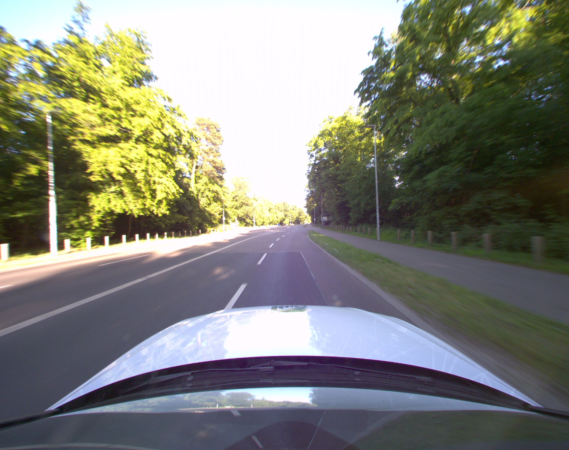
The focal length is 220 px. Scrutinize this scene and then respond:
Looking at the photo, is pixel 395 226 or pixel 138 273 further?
pixel 395 226

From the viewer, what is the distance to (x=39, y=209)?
49.4 feet

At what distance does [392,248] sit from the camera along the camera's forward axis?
11.6 m

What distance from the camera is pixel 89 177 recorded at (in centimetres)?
1743

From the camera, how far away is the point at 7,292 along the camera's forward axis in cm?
531

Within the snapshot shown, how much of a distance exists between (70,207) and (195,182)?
26068mm

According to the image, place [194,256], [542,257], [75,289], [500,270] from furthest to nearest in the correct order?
[194,256]
[542,257]
[500,270]
[75,289]

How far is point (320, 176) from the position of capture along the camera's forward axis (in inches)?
1404

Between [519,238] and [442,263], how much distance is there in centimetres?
296

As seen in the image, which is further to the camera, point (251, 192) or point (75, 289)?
point (251, 192)

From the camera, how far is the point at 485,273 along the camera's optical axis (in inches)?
233

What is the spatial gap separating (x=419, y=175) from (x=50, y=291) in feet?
58.2

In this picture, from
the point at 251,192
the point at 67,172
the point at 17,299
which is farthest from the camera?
the point at 251,192

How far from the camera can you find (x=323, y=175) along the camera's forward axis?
3555 centimetres

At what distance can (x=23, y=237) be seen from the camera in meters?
15.0

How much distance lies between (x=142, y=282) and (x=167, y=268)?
206cm

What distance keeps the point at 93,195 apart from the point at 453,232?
24.3 meters

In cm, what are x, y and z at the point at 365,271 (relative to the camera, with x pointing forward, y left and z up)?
(662, -243, -136)

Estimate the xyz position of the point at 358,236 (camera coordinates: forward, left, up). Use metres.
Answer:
(21.38, -7.22, -1.10)

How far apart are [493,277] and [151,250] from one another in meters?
15.8

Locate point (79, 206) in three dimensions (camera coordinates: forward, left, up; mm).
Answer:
(17812, 16465, 1466)

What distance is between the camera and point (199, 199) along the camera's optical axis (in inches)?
1657

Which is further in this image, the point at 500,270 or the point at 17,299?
the point at 500,270
